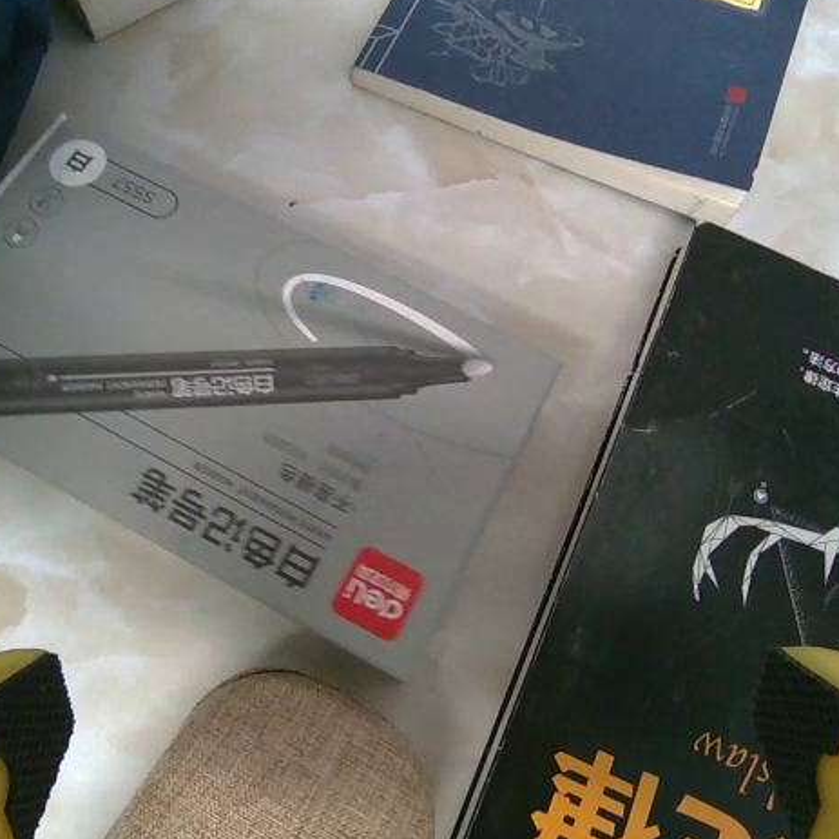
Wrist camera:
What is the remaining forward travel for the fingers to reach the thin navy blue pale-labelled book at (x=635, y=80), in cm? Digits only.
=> 18.5
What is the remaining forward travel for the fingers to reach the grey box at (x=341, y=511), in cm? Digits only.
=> 7.0
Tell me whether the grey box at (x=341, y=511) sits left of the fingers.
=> Yes
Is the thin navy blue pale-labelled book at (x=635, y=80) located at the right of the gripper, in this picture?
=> Yes
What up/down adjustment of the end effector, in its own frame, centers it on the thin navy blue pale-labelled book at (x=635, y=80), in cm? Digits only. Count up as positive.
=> 7.0
